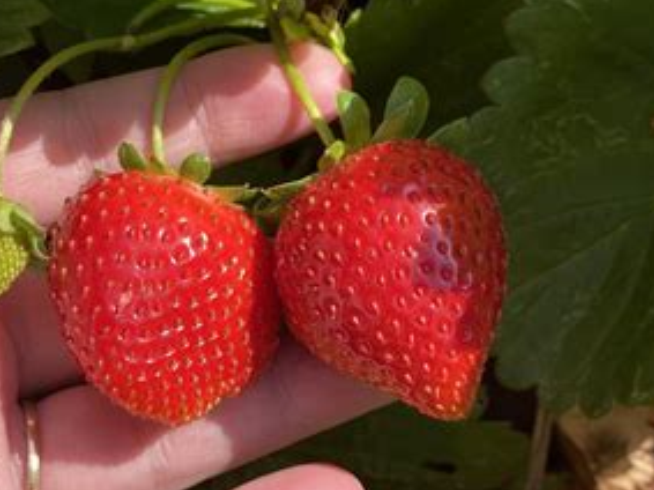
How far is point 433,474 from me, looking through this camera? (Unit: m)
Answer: Approximately 0.444 metres
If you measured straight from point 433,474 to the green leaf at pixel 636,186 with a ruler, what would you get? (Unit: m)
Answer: Approximately 0.066 metres
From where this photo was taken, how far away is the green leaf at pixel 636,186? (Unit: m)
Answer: Approximately 0.413 metres
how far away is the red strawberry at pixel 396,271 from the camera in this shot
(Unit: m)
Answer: Approximately 0.377 metres
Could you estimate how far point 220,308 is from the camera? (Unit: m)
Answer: Approximately 0.386 metres
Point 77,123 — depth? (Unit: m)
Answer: Approximately 0.416 metres
